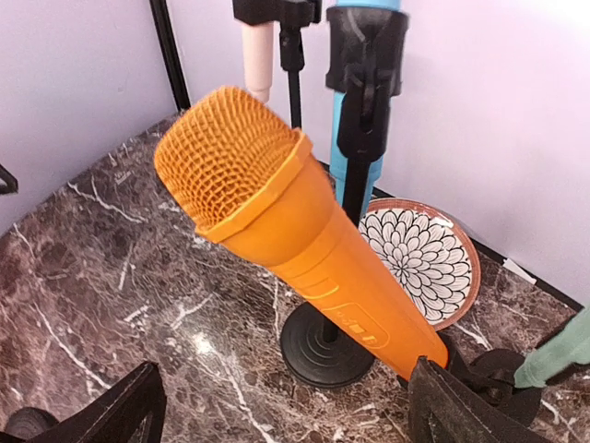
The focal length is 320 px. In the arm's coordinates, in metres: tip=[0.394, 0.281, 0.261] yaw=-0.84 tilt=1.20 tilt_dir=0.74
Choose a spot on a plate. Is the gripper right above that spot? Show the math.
Plate: pixel (422, 246)
Going straight down, the gripper lands at: (296, 436)
Error right in the image ~ 0.181 m
Error up in the image ~ 0.233 m
Image right, in the arm's axes = (cos(yaw), sin(yaw)) = (cos(-0.84), sin(-0.84)) = (0.667, -0.745)
Image up, in the arm's axes = (-sin(yaw), cos(yaw)) = (0.745, 0.667)
Move = error right * image right + error up * image up = 0.181 * (0.667, -0.745) + 0.233 * (0.745, 0.667) = (0.294, 0.021) m
Target = tip + move = (0.394, 0.281) + (0.294, 0.021) = (0.688, 0.302) m
Length of the move = sqrt(0.294**2 + 0.021**2) = 0.295 m
Lined up (within 0.02 m)? 0.295 >= 0.02, so no
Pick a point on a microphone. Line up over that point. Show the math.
Microphone: pixel (241, 171)
Going straight down, the gripper lands at: (296, 436)
Error right in the image ~ -0.012 m
Error up in the image ~ 0.045 m
Image right, in the arm's axes = (cos(yaw), sin(yaw)) = (cos(-0.84), sin(-0.84)) = (0.667, -0.745)
Image up, in the arm's axes = (-sin(yaw), cos(yaw)) = (0.745, 0.667)
Move = error right * image right + error up * image up = -0.012 * (0.667, -0.745) + 0.045 * (0.745, 0.667) = (0.026, 0.039) m
Target = tip + move = (0.394, 0.281) + (0.026, 0.039) = (0.420, 0.320) m
Length of the move = sqrt(0.026**2 + 0.039**2) = 0.047 m
Already lined up (within 0.02 m)? 0.047 >= 0.02, so no
